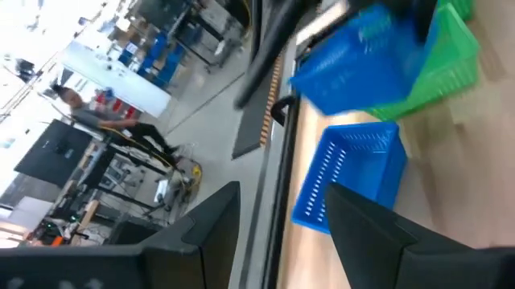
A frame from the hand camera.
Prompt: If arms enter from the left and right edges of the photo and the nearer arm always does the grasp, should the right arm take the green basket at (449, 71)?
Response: Yes.

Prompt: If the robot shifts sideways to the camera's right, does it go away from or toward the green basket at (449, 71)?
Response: Toward.

